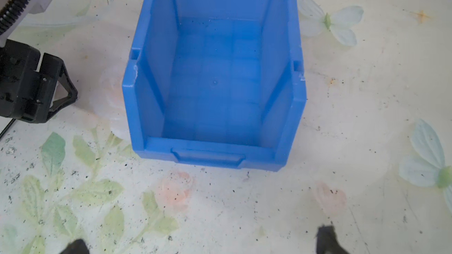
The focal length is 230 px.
**Question:** How distant is the blue bin at x=154, y=43 from the gripper fingertips? Give it in inches. Answer in a sentence.
**Answer:** The distance from the fingertips to the blue bin at x=154, y=43 is 7.9 inches.

